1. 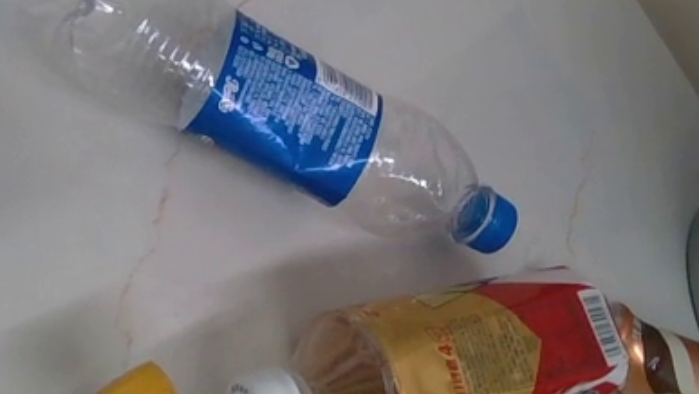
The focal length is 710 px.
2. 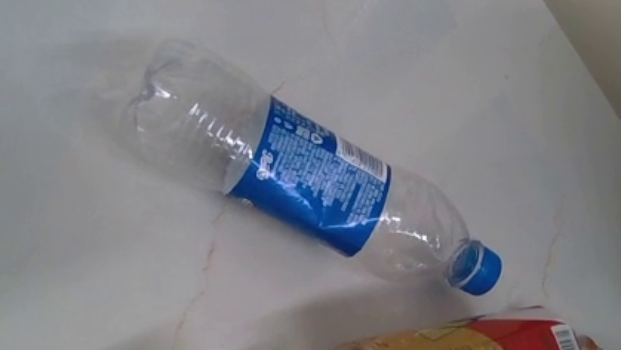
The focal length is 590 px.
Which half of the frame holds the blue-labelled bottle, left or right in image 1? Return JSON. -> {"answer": "left"}
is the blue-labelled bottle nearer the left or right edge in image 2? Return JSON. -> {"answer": "left"}
